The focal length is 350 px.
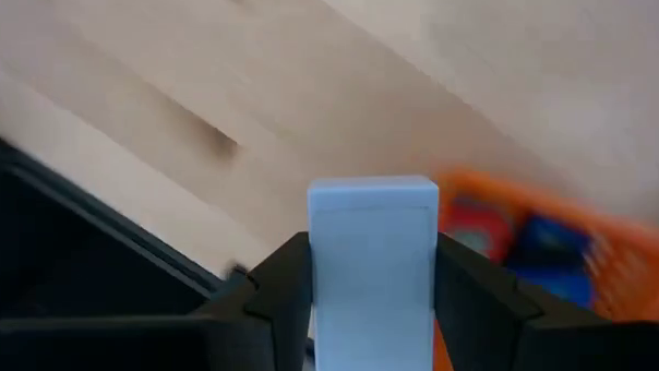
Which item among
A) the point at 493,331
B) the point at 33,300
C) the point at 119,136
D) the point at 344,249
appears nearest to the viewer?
the point at 493,331

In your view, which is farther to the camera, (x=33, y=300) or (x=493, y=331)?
(x=33, y=300)

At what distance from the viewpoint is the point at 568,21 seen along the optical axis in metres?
0.18

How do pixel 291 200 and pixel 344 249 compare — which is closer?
pixel 344 249

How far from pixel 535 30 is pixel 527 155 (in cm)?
6.7

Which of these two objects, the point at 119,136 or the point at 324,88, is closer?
the point at 324,88

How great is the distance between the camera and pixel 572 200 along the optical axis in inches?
8.02

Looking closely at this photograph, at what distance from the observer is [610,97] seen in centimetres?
18.6

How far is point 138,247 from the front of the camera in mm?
252

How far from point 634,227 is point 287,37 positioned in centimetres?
22.9

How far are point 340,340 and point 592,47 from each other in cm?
19.5

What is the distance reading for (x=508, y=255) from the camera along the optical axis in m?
0.21

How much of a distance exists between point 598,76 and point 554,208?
75 mm

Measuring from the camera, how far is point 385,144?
209mm

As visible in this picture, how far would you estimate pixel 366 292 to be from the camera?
3.72 inches

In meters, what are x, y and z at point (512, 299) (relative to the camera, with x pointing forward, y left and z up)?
(0.063, -0.033, -0.021)

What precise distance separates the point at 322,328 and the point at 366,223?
0.107ft

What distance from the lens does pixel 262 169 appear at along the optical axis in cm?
22.3

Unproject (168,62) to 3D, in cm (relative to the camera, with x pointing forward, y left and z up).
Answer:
(21.1, 9.6, 7.3)

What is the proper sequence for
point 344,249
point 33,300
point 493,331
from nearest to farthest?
point 493,331, point 344,249, point 33,300

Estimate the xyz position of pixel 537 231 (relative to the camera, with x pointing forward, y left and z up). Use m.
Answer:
(0.202, -0.120, -0.027)

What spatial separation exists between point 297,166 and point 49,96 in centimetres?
16.6

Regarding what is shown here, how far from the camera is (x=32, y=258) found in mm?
266
